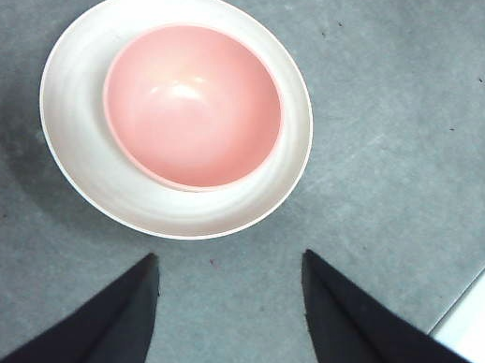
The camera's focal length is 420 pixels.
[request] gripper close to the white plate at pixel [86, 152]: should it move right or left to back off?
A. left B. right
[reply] B
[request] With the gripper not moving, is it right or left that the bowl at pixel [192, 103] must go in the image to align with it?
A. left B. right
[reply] B
